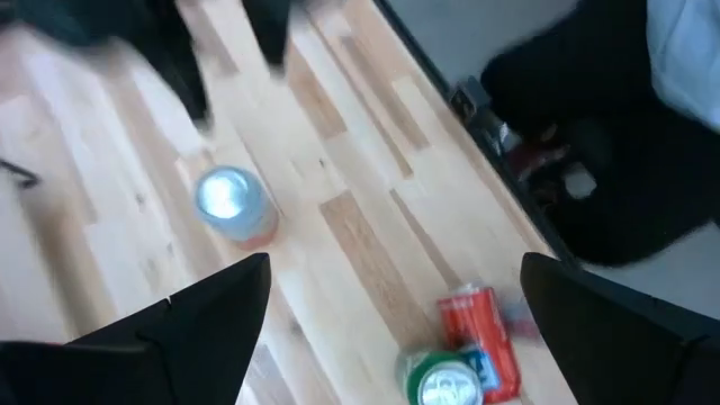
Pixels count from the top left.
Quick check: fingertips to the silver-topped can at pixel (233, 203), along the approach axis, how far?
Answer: ~0.227 metres
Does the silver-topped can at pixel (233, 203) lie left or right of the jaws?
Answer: Left
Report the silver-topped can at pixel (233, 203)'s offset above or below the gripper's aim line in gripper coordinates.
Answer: Down by 0.059 metres
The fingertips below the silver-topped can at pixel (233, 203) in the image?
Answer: Yes
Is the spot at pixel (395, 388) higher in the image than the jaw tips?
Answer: No
